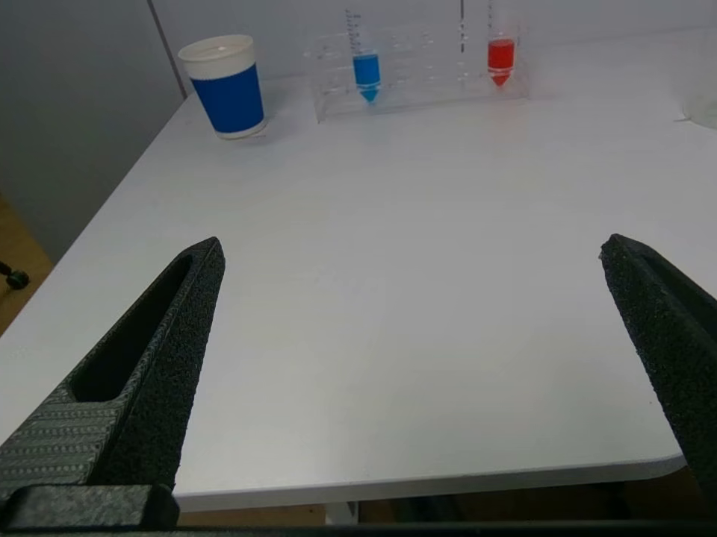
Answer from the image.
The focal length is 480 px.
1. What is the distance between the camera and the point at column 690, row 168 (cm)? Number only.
37.7
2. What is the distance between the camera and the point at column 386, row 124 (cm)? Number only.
51.6
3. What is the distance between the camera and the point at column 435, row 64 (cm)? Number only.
54.6
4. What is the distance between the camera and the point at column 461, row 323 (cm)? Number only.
28.9
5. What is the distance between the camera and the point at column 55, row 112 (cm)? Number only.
81.9
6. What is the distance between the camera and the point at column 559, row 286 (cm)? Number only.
29.9
